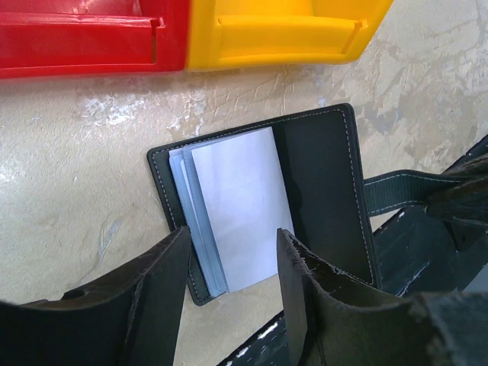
Prompt: Camera view: the card holder at column 317, row 146 left or right of the gripper?
Response: right

Prompt: How far should I advance the hand so its fingertips are level with the yellow bin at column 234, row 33?
Response: about 7.4 centimetres

Prompt: aim check on the yellow bin, tolerance 4 centimetres
Answer yes or no.
Response: no

Prompt: Along the gripper's forward direction, how far do the fingertips have left to the card holder at column 317, row 146?
Response: about 4.2 centimetres

